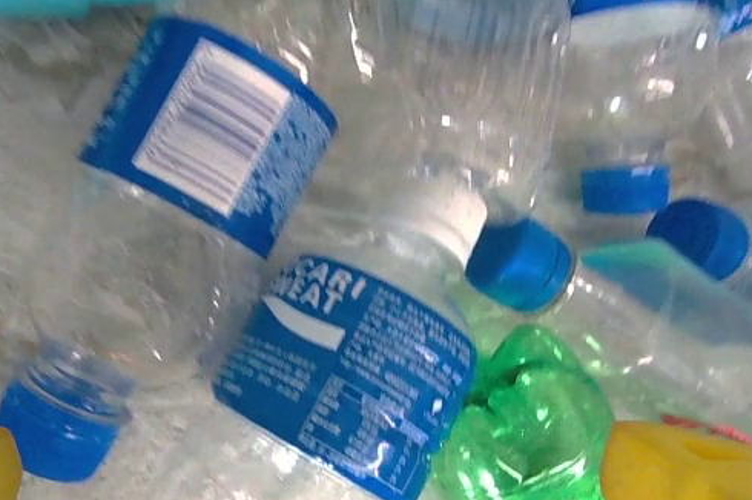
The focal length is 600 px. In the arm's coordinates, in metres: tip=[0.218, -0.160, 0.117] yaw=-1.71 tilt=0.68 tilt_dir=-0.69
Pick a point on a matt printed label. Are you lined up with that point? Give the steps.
Matt printed label: pixel (344, 365)
Spot straight below the gripper: (205, 398)
Gap right in the picture ≈ 0.027 m
Gap up in the picture ≈ 0.009 m
Picture right, in the arm's axes = (cos(yaw), sin(yaw)) = (cos(-1.71), sin(-1.71)) = (-0.139, -0.990)
Picture up, in the arm's axes = (-sin(yaw), cos(yaw)) = (0.990, -0.139)
Move = gap right × picture right + gap up × picture up = 0.027 × (-0.139, -0.990) + 0.009 × (0.990, -0.139) = (0.005, -0.028) m
New position = tip + move = (0.218, -0.160) + (0.005, -0.028) = (0.223, -0.188) m
Distance to move = √(0.005² + (-0.028)²) = 0.028 m
Lined up (within 0.02 m)? 0.028 ≥ 0.02, so no
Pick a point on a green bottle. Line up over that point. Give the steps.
Green bottle: pixel (517, 462)
Spot straight below the gripper: (205, 398)
Gap right in the picture ≈ 0.086 m
Gap up in the picture ≈ -0.021 m
Picture right, in the arm's axes = (cos(yaw), sin(yaw)) = (cos(-1.71), sin(-1.71)) = (-0.139, -0.990)
Picture up, in the arm's axes = (-sin(yaw), cos(yaw)) = (0.990, -0.139)
Move = gap right × picture right + gap up × picture up = 0.086 × (-0.139, -0.990) + (-0.021) × (0.990, -0.139) = (-0.033, -0.082) m
New position = tip + move = (0.218, -0.160) + (-0.033, -0.082) = (0.185, -0.242) m
Distance to move = √((-0.033)² + (-0.082)²) = 0.088 m
Lined up before moving (within 0.02 m)? 0.088 ≥ 0.02, so no
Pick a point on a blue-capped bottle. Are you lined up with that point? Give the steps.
Blue-capped bottle: pixel (201, 155)
Spot straight below the gripper: (205, 398)
Gap right in the picture ≈ -0.008 m
Gap up in the picture ≈ 0.057 m
Picture right, in the arm's axes = (cos(yaw), sin(yaw)) = (cos(-1.71), sin(-1.71)) = (-0.139, -0.990)
Picture up, in the arm's axes = (-sin(yaw), cos(yaw)) = (0.990, -0.139)
Move = gap right × picture right + gap up × picture up = -0.008 × (-0.139, -0.990) + 0.057 × (0.990, -0.139) = (0.058, 0.000) m
New position = tip + move = (0.218, -0.160) + (0.058, 0.000) = (0.276, -0.160) m
Distance to move = √(0.058² + 0.000²) = 0.058 m
Lined up (within 0.02 m)? 0.058 ≥ 0.02, so no
